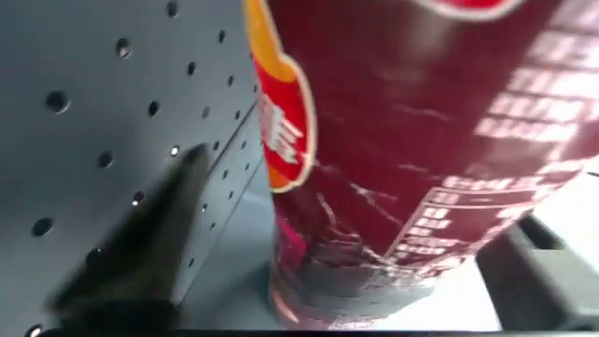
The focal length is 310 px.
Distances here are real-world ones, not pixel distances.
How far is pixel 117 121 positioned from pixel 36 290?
60 millimetres

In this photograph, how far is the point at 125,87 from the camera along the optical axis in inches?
4.26

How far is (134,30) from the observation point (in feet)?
0.346

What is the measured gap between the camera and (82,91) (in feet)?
0.309

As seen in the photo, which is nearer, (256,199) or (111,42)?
(111,42)

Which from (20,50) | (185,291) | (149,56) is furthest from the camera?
(185,291)

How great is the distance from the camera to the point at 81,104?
0.312 feet

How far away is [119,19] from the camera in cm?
9.9

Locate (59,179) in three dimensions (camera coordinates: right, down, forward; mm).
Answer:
(-74, 2, 94)

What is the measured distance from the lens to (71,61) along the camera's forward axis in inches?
3.50

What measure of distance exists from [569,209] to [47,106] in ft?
1.014

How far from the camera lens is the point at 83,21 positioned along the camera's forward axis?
0.089 meters

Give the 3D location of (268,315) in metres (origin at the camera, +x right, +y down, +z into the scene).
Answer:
(-0.016, 0.075, 0.162)

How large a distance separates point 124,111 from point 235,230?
101mm

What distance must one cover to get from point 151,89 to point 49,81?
0.037 m

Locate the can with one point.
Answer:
[402,140]

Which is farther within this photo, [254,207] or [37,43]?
[254,207]

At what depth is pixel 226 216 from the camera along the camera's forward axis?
192mm
